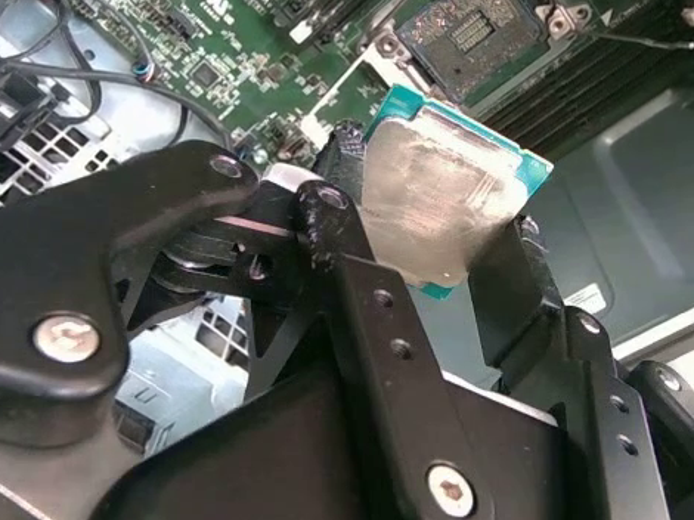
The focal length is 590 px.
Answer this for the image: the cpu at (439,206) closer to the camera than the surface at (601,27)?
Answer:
Yes.
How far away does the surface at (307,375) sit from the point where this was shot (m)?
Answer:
Approximately 0.078 m.
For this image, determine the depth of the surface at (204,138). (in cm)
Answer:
Depth: 35.0 cm.
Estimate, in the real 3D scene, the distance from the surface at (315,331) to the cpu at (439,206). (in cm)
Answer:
6.2 cm or so.
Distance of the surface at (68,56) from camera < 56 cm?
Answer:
Yes.
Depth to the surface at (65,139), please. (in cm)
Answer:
I'd estimate 33.4 cm.
